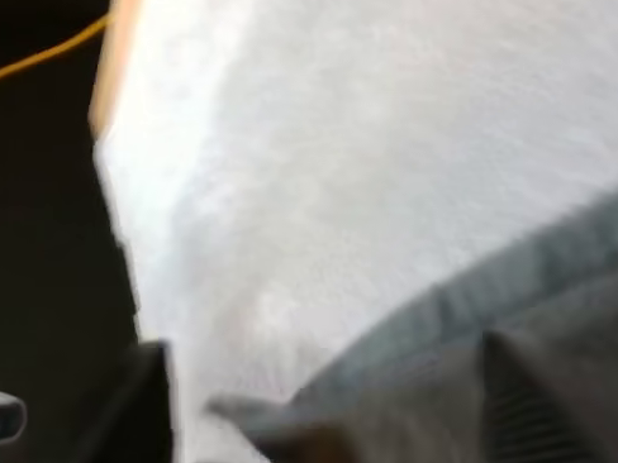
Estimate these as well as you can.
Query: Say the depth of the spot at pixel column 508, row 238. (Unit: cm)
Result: From the viewpoint of this photo, the spot at pixel column 508, row 238 is 24.5 centimeters away.
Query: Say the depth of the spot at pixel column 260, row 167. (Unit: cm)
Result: From the viewpoint of this photo, the spot at pixel column 260, row 167 is 41.8 centimeters away.
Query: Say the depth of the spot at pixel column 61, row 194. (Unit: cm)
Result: From the viewpoint of this photo, the spot at pixel column 61, row 194 is 113.4 centimeters away.
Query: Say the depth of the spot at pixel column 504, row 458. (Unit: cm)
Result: From the viewpoint of this photo, the spot at pixel column 504, row 458 is 11.6 centimeters away.
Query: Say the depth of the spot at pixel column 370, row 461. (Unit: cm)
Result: From the viewpoint of this photo, the spot at pixel column 370, row 461 is 31.9 centimeters away.
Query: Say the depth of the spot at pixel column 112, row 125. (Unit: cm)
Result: From the viewpoint of this photo, the spot at pixel column 112, row 125 is 71.4 centimeters away.
